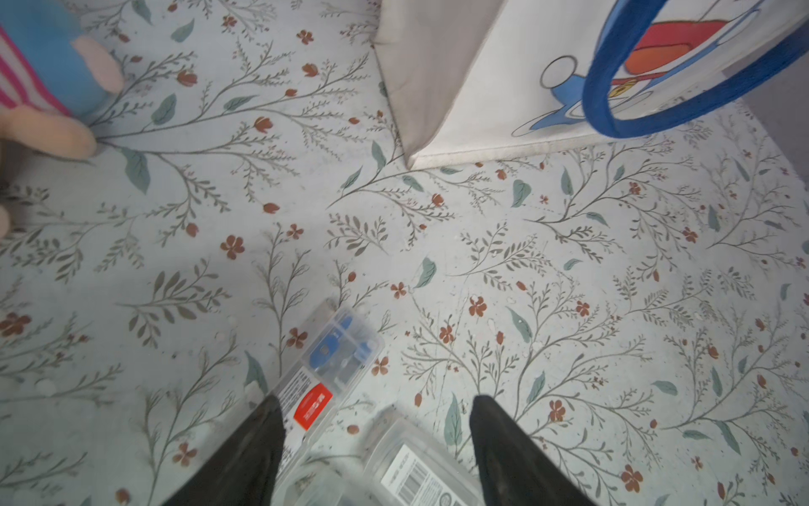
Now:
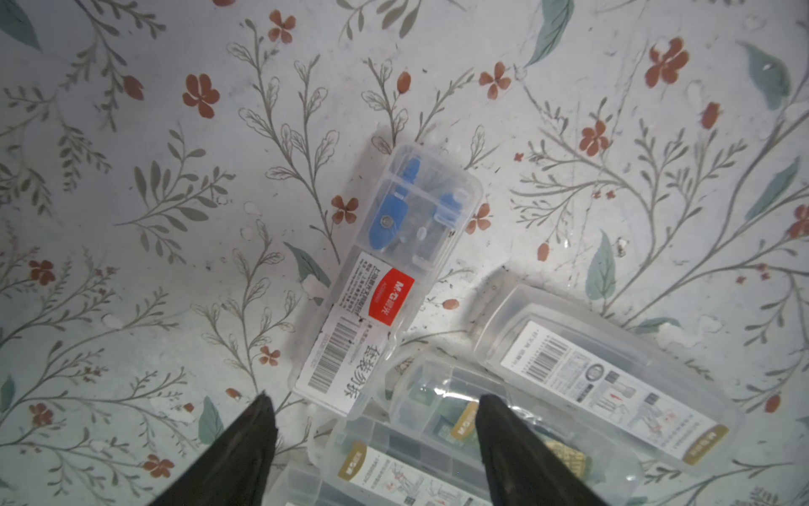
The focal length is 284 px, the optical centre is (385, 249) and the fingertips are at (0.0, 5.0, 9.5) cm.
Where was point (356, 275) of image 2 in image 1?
[293, 383]
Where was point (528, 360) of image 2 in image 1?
[400, 481]
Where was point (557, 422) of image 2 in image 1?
out of view
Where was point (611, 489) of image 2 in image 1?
out of view
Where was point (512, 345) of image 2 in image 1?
[390, 465]
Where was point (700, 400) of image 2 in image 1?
out of view
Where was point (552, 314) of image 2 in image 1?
[420, 443]
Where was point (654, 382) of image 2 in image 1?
out of view
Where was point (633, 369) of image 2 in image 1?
[471, 502]
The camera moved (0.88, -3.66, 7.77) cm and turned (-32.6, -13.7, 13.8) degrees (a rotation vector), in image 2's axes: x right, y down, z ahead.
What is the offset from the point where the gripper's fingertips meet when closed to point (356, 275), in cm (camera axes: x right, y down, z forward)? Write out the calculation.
Match in image 1: (293, 383)
Lens distortion: small, but non-square pixels can throw off triangulation
Depth ≈ 12.8 cm
Right of the camera = (x - centre x) · depth / focal length = (356 - 385) · 12.8 / 284 = -1.3 cm
Down from the camera = (y - centre y) · depth / focal length = (275 - 249) · 12.8 / 284 = 1.2 cm
Offset = (right, down, depth) - fingertips = (-1.3, 1.2, 12.8) - (0.0, 5.0, 9.5) = (-1.3, -3.8, 3.3) cm
Between the fingers? no
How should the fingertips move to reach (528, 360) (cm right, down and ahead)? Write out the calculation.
Match in image 1: (400, 481)
Lens distortion: small, but non-square pixels can throw off triangulation
Depth ≈ 13.0 cm
Right of the camera ≈ 6.6 cm
Down from the camera ≈ 4.8 cm
Offset = (right, down, depth) - fingertips = (6.6, 4.8, 13.0) - (0.0, 5.0, 9.5) = (6.6, -0.2, 3.5) cm
Between the fingers? no
